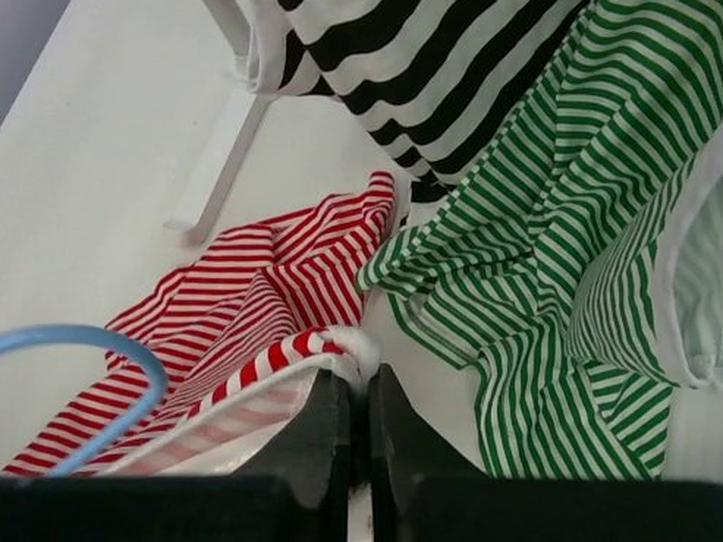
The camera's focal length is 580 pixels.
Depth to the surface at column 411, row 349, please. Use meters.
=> 0.425 meters.
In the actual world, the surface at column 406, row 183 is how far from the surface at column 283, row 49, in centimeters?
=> 21.0 centimeters.
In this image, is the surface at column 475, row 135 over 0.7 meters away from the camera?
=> No.
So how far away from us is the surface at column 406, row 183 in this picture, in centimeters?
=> 47.1 centimeters.
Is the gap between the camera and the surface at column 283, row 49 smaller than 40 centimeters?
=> Yes.
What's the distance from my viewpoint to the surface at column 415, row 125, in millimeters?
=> 318 millimeters.
